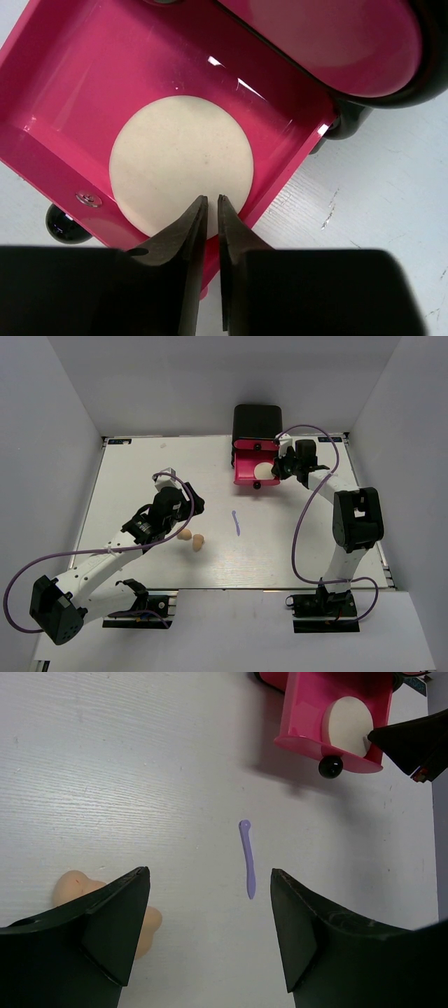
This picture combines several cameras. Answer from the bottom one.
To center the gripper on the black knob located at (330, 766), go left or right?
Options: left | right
right
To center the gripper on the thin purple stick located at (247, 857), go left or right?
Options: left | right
right
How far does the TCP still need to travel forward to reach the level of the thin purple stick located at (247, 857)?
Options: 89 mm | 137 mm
137 mm
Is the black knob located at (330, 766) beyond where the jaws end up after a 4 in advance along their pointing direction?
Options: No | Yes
Yes
